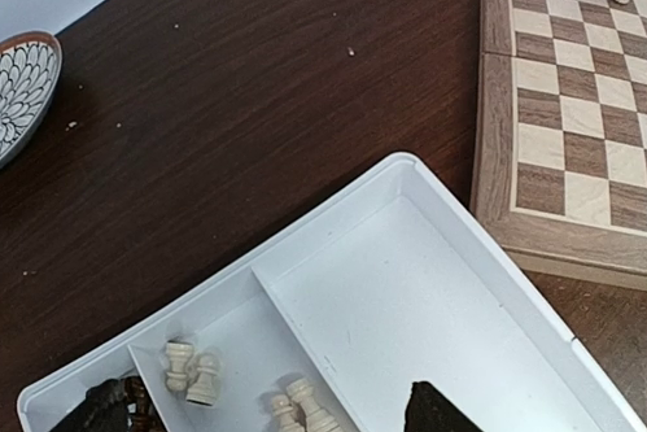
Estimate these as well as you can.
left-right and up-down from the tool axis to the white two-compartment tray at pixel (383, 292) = 6.4 centimetres right, 6.4 centimetres down.
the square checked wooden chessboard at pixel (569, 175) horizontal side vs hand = Right.
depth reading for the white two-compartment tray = 23.0 centimetres.
